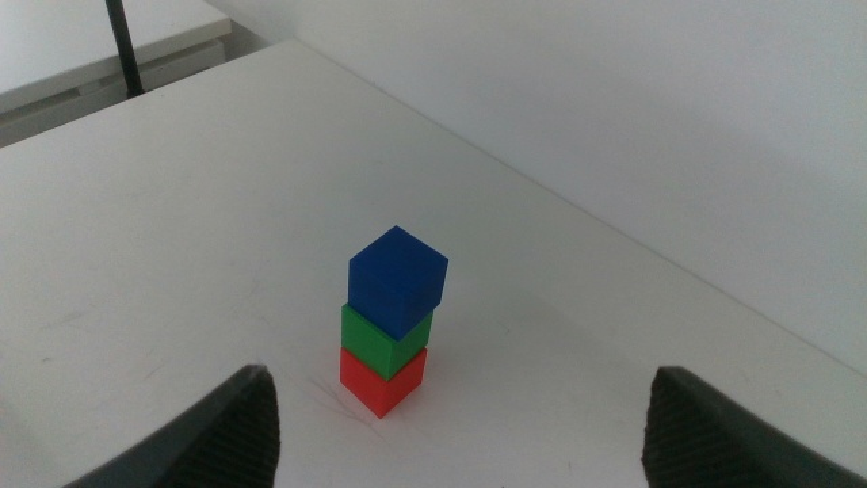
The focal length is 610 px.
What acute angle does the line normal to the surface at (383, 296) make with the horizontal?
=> Around 1 degree.
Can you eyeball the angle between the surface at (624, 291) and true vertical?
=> Around 90 degrees.
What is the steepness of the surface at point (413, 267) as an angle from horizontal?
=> Around 3 degrees.
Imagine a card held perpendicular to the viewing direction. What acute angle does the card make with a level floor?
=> Around 44 degrees.
